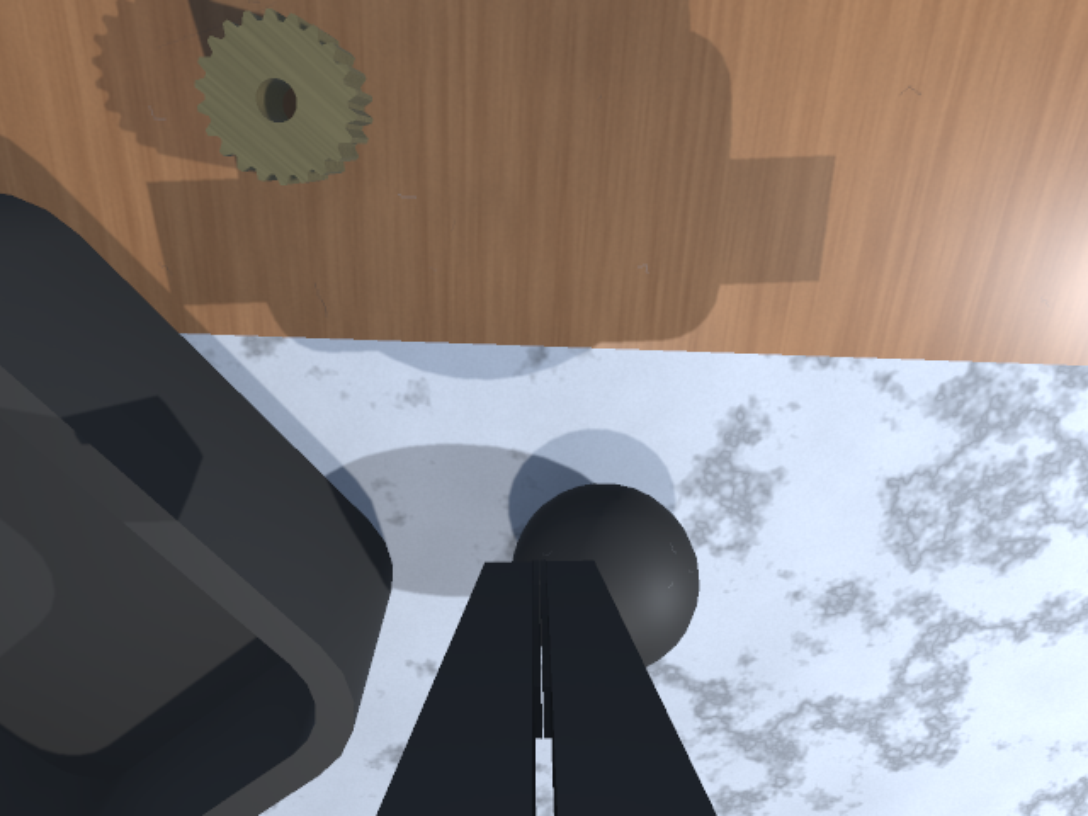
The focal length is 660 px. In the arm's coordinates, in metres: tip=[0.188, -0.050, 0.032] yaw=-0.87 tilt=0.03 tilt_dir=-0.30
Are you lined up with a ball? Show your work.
Ball: pixel (624, 556)
Spot straight below the gripper: (528, 412)
Error right in the picture ≈ 0.016 m
Error up in the picture ≈ -0.016 m
Picture right, in the arm's axes = (cos(yaw), sin(yaw)) = (cos(-0.87), sin(-0.87)) = (0.645, -0.764)
Picture up, in the arm's axes = (-sin(yaw), cos(yaw)) = (0.764, 0.645)
Move = error right × picture right + error up × picture up = 0.016 × (0.645, -0.764) + (-0.016) × (0.764, 0.645) = (-0.002, -0.023) m
Target = tip + move = (0.188, -0.050) + (-0.002, -0.023) = (0.186, -0.073) m
Length of the move = √((-0.002)² + (-0.023)²) = 0.023 m
Lined up (within 0.02 m)? 0.023 ≥ 0.02, so no
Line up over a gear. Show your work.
Gear: pixel (260, 94)
Spot straight below the gripper: (528, 412)
Error right in the picture ≈ -0.044 m
Error up in the picture ≈ 0.063 m
Picture right, in the arm's axes = (cos(yaw), sin(yaw)) = (cos(-0.87), sin(-0.87)) = (0.645, -0.764)
Picture up, in the arm's axes = (-sin(yaw), cos(yaw)) = (0.764, 0.645)
Move = error right × picture right + error up × picture up = -0.044 × (0.645, -0.764) + 0.063 × (0.764, 0.645) = (0.020, 0.074) m
Target = tip + move = (0.188, -0.050) + (0.020, 0.074) = (0.208, 0.024) m
Length of the move = √(0.020² + 0.074²) = 0.077 m
Already lined up (within 0.02 m)? 0.077 ≥ 0.02, so no
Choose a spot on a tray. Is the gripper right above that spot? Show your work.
Tray: pixel (24, 580)
Spot straight below the gripper: (528, 412)
Error right in the picture ≈ -0.120 m
Error up in the picture ≈ -0.036 m
Picture right, in the arm's axes = (cos(yaw), sin(yaw)) = (cos(-0.87), sin(-0.87)) = (0.645, -0.764)
Picture up, in the arm's axes = (-sin(yaw), cos(yaw)) = (0.764, 0.645)
Move = error right × picture right + error up × picture up = -0.120 × (0.645, -0.764) + (-0.036) × (0.764, 0.645) = (-0.105, 0.068) m
Target = tip + move = (0.188, -0.050) + (-0.105, 0.068) = (0.083, 0.018) m
Length of the move = √((-0.105)² + 0.068²) = 0.125 m
Lined up (within 0.02 m)? 0.125 ≥ 0.02, so no
